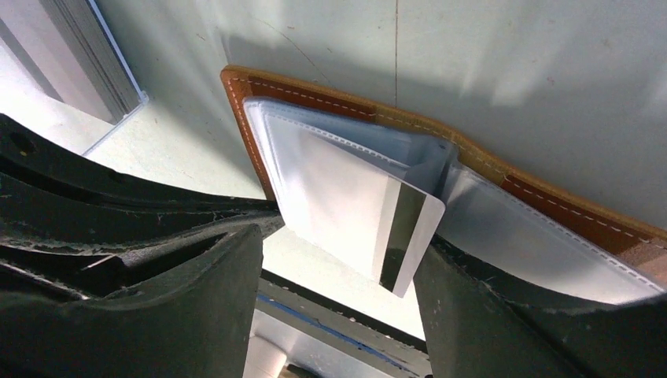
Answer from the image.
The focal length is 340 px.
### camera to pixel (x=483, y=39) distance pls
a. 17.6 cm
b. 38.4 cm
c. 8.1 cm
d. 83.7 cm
c

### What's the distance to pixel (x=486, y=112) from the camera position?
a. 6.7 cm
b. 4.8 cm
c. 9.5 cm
c

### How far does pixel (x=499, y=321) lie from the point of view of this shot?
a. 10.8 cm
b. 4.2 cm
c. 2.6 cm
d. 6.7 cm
d

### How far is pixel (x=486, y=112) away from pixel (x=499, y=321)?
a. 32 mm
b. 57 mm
b

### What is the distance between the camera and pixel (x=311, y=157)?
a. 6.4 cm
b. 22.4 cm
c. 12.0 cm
c

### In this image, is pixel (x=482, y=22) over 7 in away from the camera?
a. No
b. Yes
a

